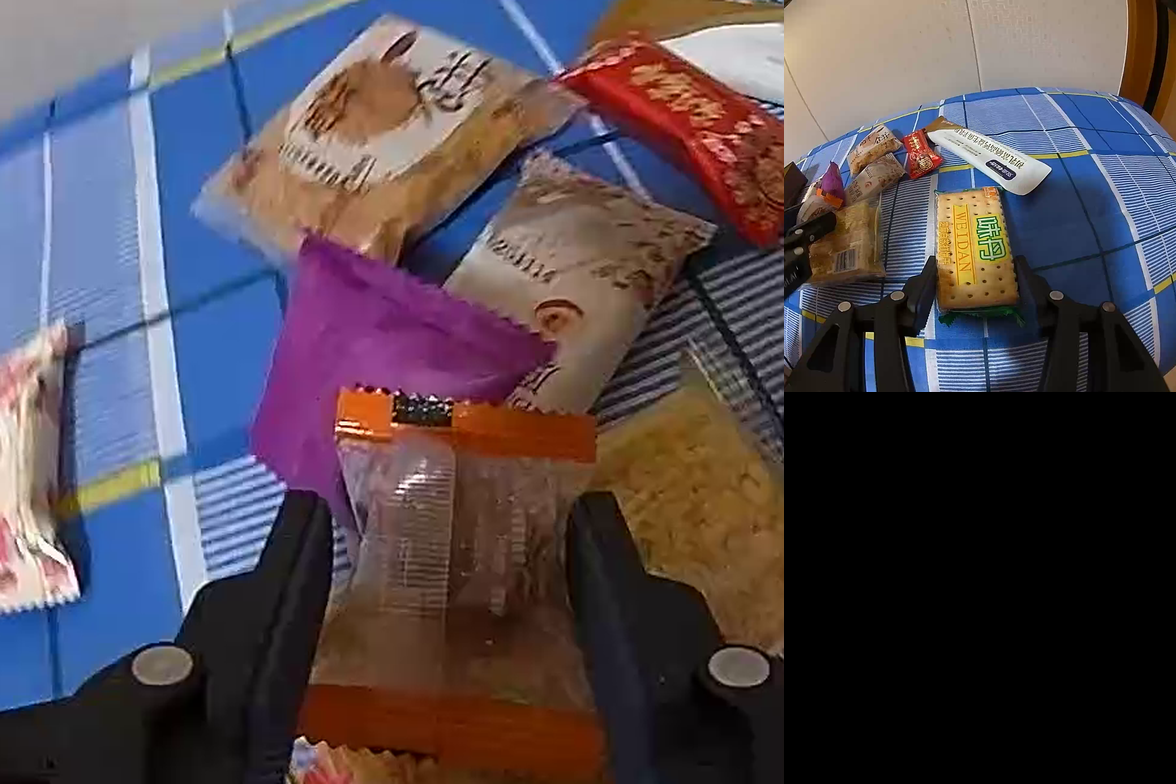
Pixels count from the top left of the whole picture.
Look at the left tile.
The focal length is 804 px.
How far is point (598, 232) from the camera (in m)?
0.179
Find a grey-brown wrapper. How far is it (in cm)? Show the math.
Pixel: (589, 279)
Opposite edges: (486, 225), (639, 333)
Apparent size = sqrt((639 - 486)^2 + (333 - 225)^2) = 187 px
Physical size ≈ 4.2 cm
Distance from the camera = focal length * physical size / apparent size = 804 * 4.2 / 187 = 18.1 cm
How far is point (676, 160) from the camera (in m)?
0.195
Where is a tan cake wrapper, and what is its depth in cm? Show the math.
Pixel: (381, 143)
Opposite edges: (262, 251), (491, 53)
Apparent size = sqrt((491 - 262)^2 + (251 - 53)^2) = 303 px
Physical size ≈ 8.1 cm
Distance from the camera = focal length * physical size / apparent size = 804 * 8.1 / 303 = 21.5 cm
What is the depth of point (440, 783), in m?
0.105
